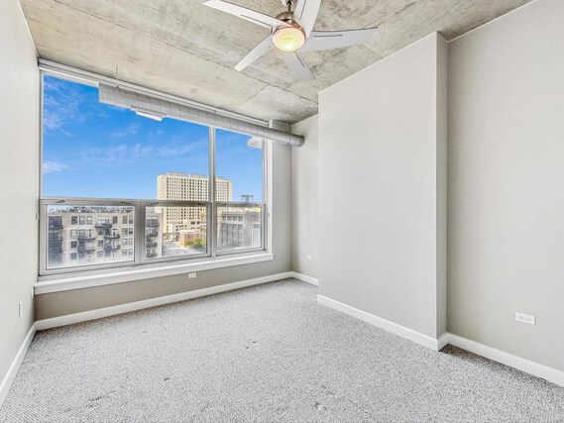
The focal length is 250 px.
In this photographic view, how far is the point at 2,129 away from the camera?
1859mm

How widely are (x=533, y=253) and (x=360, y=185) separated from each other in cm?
171

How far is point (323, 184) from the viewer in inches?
149

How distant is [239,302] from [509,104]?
385 cm

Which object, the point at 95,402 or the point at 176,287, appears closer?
the point at 95,402

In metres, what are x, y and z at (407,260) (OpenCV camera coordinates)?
(1.36, 0.53, 2.76)

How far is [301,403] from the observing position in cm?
182

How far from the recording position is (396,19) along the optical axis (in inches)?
92.9

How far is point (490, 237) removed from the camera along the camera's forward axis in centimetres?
243

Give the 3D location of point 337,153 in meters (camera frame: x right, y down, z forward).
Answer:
(0.77, -0.81, 3.55)

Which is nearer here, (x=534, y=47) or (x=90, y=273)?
(x=534, y=47)

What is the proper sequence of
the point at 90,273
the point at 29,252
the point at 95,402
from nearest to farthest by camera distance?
the point at 95,402, the point at 29,252, the point at 90,273

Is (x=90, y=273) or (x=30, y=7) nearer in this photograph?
(x=30, y=7)

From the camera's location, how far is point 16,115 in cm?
216

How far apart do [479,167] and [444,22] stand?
4.62 ft

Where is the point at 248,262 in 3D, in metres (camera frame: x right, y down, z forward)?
(-0.61, 0.91, 4.54)

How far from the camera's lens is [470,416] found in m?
1.73

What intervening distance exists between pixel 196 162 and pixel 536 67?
4.17m

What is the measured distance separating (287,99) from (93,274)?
3.75 m

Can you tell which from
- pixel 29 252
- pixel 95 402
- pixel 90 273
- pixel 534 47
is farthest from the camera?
pixel 90 273

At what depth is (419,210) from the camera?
2.67 metres

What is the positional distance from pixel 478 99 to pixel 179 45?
3.09m

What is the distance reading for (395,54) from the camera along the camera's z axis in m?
2.84
